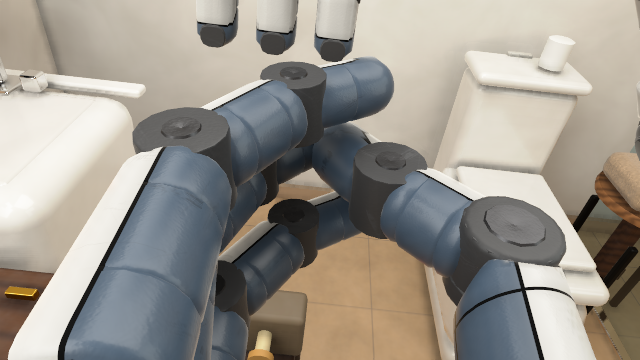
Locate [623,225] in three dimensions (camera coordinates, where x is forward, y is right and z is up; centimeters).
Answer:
(163.2, 118.4, -17.7)

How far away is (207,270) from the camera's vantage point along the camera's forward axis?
0.200 feet

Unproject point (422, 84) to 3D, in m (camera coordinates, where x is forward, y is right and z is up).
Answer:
(1.887, 0.462, 0.430)

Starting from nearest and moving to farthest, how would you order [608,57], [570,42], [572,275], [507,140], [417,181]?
[417,181]
[572,275]
[570,42]
[507,140]
[608,57]

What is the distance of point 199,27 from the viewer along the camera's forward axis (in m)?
0.159

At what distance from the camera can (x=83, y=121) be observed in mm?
981

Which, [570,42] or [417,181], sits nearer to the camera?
[417,181]

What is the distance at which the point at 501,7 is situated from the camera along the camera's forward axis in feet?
5.479

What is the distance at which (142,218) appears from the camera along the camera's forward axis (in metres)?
0.058

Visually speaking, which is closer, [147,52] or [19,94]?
[19,94]

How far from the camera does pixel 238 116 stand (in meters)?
0.085

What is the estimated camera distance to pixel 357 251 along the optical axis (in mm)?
2040

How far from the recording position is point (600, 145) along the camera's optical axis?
202.3 cm

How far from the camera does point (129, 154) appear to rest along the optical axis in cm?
111.9

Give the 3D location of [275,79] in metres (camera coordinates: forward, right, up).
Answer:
(0.098, -0.010, 0.024)

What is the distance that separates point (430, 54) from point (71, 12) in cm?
154.3

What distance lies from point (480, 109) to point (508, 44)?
393mm

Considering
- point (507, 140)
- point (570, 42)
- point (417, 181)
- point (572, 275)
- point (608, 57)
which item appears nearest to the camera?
point (417, 181)

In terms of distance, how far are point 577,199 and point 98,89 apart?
228.2 centimetres

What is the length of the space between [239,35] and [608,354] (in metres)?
2.035

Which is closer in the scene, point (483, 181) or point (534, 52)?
point (483, 181)

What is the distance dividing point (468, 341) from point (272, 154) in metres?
0.053

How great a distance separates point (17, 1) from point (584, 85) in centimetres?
218.1
